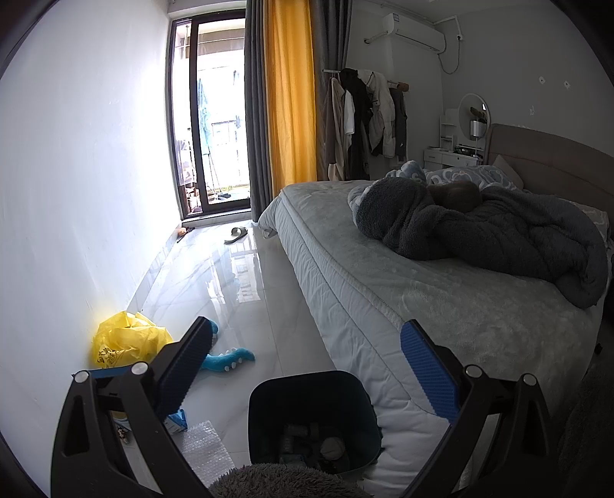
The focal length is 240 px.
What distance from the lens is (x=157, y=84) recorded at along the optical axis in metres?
1.30

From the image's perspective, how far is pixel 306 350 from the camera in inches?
32.44

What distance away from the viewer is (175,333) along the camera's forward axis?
2.911ft

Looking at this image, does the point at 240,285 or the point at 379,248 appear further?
the point at 240,285

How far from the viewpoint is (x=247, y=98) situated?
1.57 metres

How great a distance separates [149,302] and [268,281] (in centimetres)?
69.5

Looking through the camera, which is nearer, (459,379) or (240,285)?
(459,379)

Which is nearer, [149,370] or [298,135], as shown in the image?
[149,370]

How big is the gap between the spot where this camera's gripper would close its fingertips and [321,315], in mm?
488

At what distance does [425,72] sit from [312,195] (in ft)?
8.02

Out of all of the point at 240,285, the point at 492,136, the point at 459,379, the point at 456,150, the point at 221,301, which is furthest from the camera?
the point at 456,150

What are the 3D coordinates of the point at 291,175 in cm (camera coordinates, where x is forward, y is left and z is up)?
(195.1, 12.2, 67.3)

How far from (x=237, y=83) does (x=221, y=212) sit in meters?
1.33

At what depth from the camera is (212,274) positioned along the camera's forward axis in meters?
1.32

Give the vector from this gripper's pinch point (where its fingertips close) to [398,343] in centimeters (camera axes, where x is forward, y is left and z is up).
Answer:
(18.8, -14.1, -10.0)

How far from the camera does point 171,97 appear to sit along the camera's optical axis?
62.23 inches

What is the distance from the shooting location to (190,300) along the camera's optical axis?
110.5cm

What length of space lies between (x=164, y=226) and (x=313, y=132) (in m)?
1.47

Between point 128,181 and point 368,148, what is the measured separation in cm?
189.8

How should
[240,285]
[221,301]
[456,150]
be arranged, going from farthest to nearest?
[456,150] → [240,285] → [221,301]

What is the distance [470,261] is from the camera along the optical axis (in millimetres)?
470

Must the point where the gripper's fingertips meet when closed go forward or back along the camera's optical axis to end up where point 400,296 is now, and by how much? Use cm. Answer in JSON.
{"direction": "forward", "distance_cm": 25.7}

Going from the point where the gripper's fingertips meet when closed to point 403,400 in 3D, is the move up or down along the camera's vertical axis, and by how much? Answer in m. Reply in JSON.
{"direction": "down", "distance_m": 0.177}

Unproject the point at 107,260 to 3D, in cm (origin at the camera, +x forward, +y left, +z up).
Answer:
(78.4, 88.9, -2.8)

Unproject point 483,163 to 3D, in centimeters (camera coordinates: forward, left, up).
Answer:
(165.7, -170.7, 86.4)

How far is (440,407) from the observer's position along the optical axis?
65 mm

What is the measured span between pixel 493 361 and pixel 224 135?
2.45m
